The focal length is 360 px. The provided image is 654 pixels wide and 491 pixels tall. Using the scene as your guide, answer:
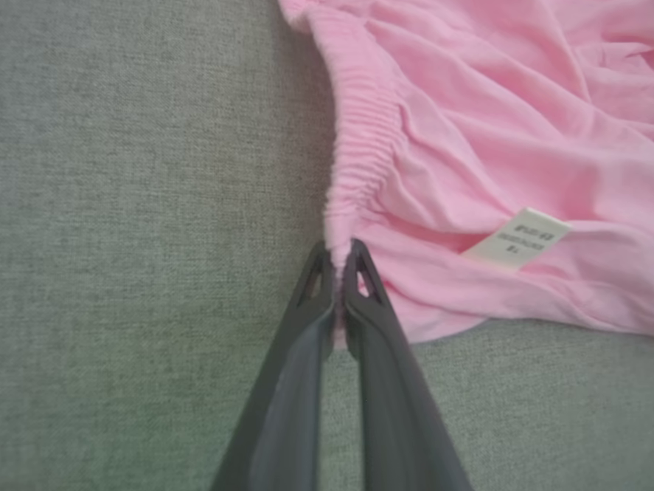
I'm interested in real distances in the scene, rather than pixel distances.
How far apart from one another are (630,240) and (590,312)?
3.4 cm

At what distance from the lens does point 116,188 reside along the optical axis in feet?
0.376

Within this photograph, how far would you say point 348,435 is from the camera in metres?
0.124

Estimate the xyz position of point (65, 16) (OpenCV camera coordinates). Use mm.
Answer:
(-96, -84, 122)

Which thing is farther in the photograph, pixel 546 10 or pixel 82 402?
pixel 546 10

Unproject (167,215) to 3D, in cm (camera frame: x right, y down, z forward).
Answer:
(-5.3, -1.0, 11.8)

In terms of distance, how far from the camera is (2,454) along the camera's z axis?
0.095 m

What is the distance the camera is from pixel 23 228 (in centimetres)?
10.5

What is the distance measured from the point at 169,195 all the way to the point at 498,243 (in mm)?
111

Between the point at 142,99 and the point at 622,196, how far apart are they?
194mm

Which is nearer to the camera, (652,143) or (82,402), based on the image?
(82,402)

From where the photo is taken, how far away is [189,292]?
11.5cm

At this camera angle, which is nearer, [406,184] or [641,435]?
[406,184]

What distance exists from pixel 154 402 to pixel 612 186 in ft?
0.611

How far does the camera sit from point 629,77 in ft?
0.595

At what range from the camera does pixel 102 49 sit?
12.3 centimetres

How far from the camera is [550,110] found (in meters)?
0.154
